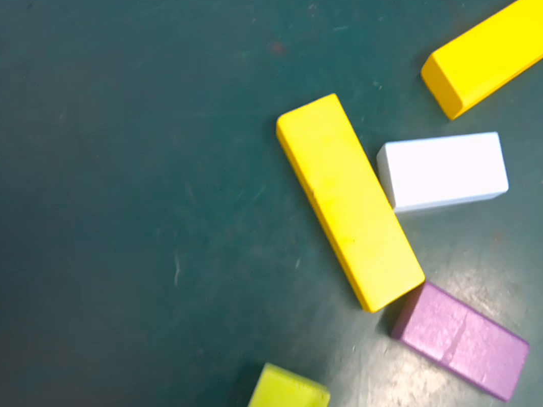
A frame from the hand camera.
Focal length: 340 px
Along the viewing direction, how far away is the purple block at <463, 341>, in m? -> 0.131 m
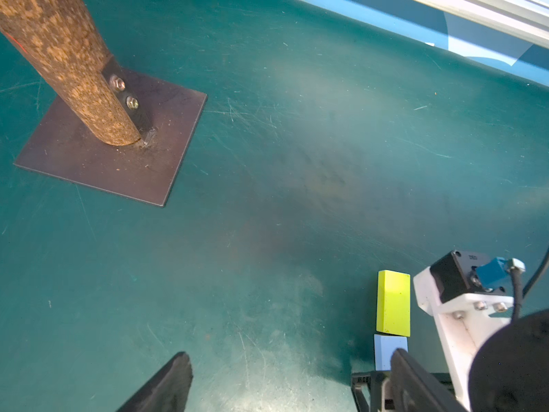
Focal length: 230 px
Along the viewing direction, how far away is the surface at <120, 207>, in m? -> 0.242 m
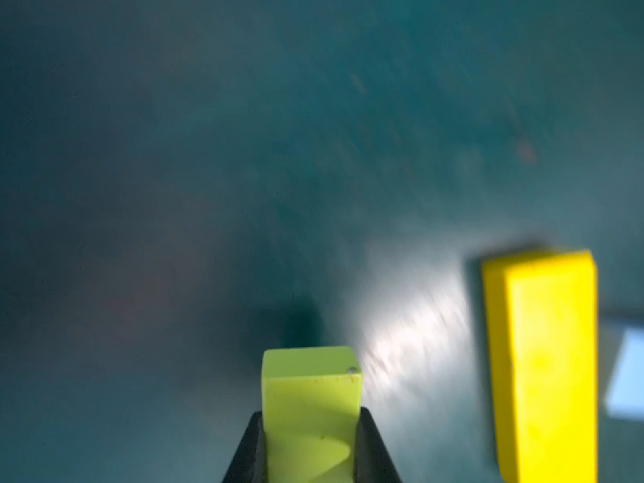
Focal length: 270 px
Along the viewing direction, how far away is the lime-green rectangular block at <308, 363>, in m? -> 0.081 m
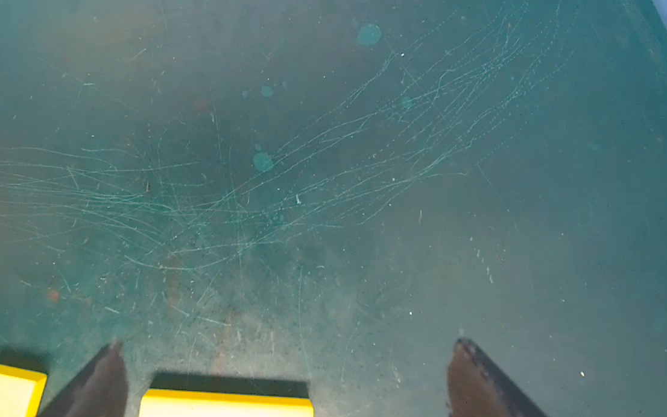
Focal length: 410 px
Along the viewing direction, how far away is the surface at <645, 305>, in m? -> 0.309 m
